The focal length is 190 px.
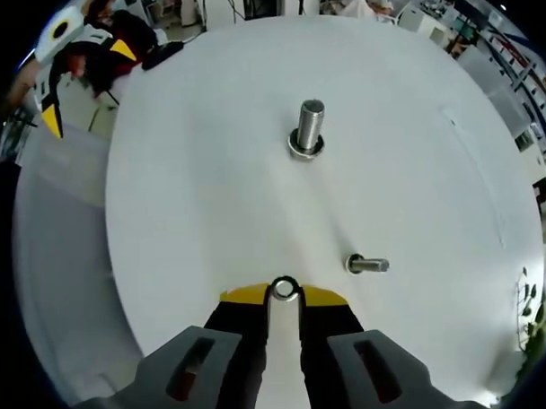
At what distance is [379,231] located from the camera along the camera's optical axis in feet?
0.547

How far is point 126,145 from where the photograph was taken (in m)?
0.214

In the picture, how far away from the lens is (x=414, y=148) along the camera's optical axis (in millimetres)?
193

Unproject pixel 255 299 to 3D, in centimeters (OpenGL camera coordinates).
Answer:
(-0.9, -4.7, -8.7)

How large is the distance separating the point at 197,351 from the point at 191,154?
0.646 feet

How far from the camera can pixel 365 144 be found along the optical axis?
0.195m

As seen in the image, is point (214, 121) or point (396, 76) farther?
point (396, 76)

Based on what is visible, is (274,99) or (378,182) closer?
(378,182)

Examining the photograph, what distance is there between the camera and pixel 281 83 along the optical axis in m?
0.228

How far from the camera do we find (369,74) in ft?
0.779

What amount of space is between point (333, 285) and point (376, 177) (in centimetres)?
12.1

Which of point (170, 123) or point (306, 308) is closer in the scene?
point (306, 308)

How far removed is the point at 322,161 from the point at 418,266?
158 millimetres

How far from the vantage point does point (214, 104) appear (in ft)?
0.727

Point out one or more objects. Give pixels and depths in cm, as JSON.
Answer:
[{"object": "pinched washer", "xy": [286, 291], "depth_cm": 11.5}, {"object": "small bolt", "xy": [368, 265], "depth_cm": 11.8}]

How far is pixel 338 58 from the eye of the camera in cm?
25.1

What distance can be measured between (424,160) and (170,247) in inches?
12.60

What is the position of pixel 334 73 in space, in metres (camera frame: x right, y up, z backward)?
(0.095, 0.204, -0.235)
